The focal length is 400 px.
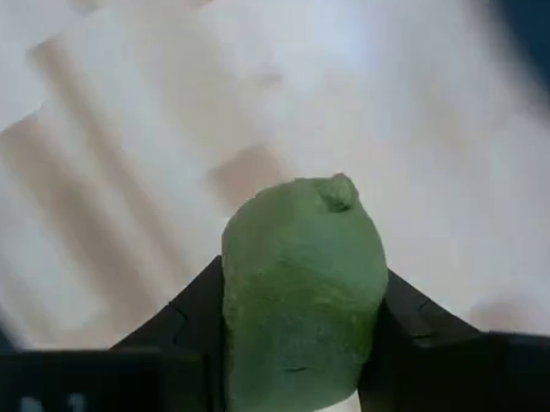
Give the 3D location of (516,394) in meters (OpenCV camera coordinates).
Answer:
(0.027, 0.021, 0.046)

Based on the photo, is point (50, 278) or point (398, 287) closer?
point (398, 287)

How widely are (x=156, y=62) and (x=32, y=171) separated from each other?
8.8cm

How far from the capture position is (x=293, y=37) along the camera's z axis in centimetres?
20.5

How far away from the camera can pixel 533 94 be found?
0.227 metres

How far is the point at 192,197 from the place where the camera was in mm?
213

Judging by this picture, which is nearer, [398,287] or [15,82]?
[398,287]

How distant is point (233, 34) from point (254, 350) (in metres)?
0.171

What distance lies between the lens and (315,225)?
0.077m

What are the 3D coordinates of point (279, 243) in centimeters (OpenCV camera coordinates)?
(0.1, 0.7, 7.4)

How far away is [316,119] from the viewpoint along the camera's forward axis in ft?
0.703

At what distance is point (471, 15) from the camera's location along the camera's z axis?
215mm

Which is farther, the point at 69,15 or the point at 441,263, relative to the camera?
the point at 441,263

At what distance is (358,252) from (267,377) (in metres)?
0.032

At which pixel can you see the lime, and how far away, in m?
(303, 293), 0.074 m

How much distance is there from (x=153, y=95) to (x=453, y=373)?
18.8 centimetres

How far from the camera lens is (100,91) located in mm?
197

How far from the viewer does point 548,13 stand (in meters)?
0.218
